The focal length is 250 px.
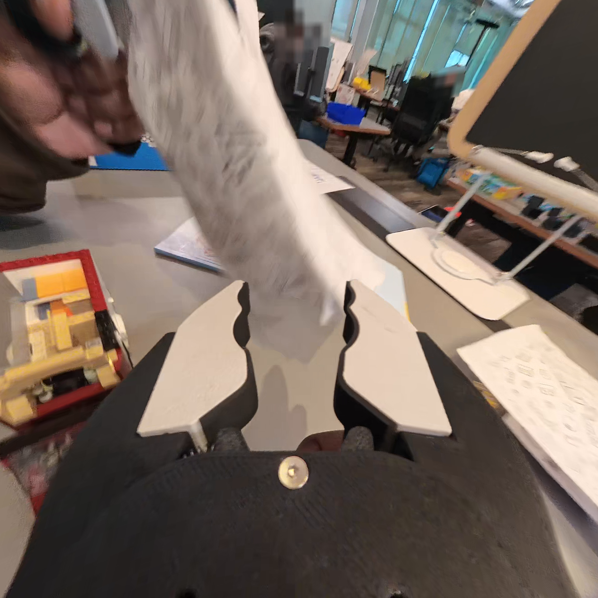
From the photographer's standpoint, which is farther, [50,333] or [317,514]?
[50,333]

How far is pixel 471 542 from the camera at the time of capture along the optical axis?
4.1 centimetres

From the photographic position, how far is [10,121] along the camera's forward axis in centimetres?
19.9

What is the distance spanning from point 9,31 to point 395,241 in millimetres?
486

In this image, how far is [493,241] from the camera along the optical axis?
2.812m

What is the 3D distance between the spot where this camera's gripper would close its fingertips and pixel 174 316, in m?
0.177

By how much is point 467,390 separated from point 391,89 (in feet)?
18.515

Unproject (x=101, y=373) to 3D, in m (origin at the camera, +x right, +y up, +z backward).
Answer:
(-0.126, -0.048, -0.160)

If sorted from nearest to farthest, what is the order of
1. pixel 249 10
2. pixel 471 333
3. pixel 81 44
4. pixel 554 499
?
pixel 249 10 < pixel 81 44 < pixel 554 499 < pixel 471 333

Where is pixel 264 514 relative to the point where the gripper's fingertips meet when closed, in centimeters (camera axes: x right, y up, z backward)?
(-0.5, -4.6, 10.0)

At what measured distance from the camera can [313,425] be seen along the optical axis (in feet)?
0.713

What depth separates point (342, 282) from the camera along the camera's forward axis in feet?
0.614

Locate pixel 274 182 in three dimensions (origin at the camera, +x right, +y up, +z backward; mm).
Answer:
(-15, 72, -156)

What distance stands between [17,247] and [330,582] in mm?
414

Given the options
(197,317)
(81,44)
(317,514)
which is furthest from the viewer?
(81,44)

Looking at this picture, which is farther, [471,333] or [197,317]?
[471,333]

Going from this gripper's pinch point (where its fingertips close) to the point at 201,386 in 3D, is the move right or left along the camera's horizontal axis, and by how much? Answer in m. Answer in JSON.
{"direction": "left", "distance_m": 0.027}

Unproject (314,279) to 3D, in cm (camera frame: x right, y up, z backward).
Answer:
(1.1, 1.4, -18.1)

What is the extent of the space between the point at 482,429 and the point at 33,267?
29.3 cm

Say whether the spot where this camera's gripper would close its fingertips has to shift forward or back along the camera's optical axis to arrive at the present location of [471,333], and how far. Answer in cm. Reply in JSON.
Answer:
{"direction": "forward", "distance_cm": 20.0}

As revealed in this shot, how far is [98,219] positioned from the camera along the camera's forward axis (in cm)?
34.2

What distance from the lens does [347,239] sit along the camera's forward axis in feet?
0.691

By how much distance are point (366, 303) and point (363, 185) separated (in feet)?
2.083

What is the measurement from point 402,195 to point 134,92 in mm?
3554

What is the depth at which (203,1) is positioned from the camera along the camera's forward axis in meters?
0.135

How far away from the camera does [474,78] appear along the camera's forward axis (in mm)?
4749

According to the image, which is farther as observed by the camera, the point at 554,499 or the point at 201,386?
the point at 554,499
